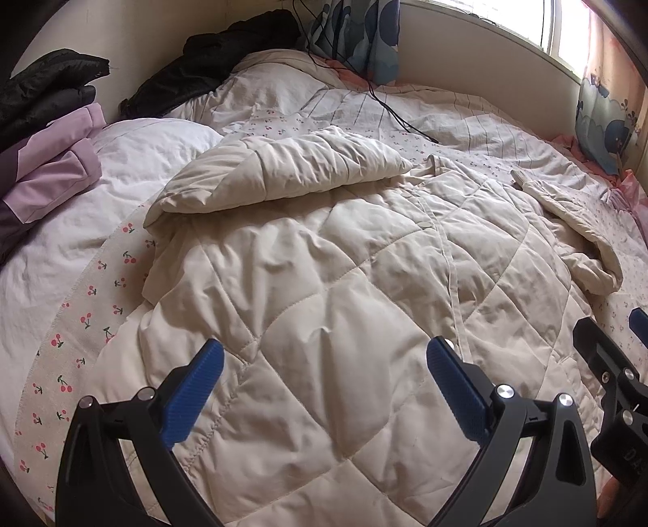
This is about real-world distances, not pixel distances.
* **pixel (329, 351) distance from pixel (180, 138):** 36.2 centimeters
* **measured depth of pixel (180, 138):** 28.8 centimeters
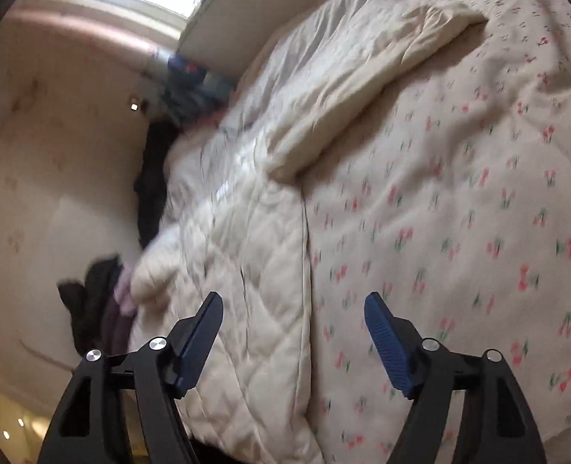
* **pixel (355, 309) distance from pixel (141, 183):** 121.3 centimeters
* **measured depth of pixel (356, 265):** 20.5 centimeters
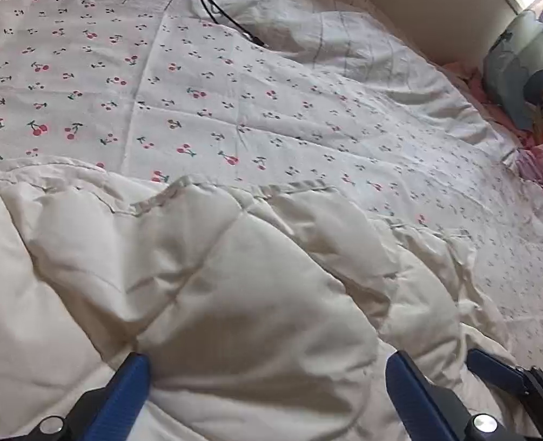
* **pixel (432, 124) distance from pixel (376, 18):** 32.8 centimeters
* **measured depth of pixel (376, 95):** 47.2 centimeters
